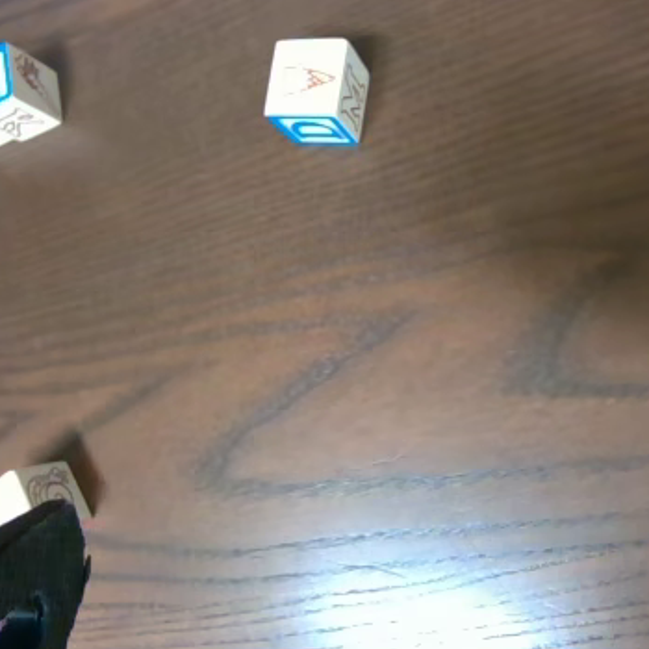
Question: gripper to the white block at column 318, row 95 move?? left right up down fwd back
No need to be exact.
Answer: 19mm to the left / 56mm up / 166mm forward.

